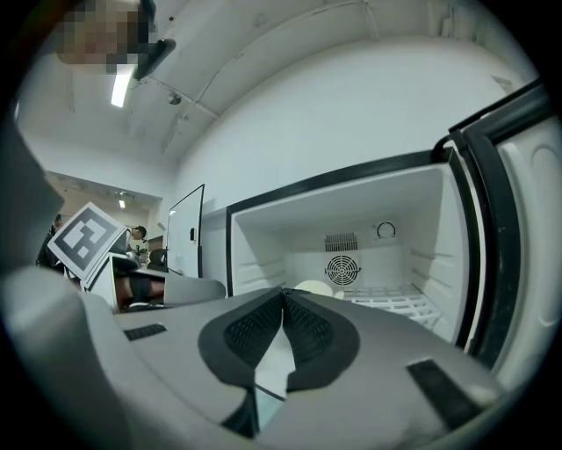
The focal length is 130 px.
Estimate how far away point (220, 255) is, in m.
1.314
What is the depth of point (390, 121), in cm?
48.8
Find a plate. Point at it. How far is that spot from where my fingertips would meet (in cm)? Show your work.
Where the fingertips would meet: at (274, 285), depth: about 10.7 cm
Plate: at (313, 287), depth: about 23.9 cm
Ahead = object depth - fingertip depth = 23.9 - 10.7 = 13.2 cm
Right of the fingertips: about 6.9 cm
Down from the fingertips: about 7.3 cm
Distance = sqrt(ahead^2 + right^2 + down^2) = sqrt(13.2^2 + 6.9^2 + 7.3^2) = 16.6 cm
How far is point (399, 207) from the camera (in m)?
0.216
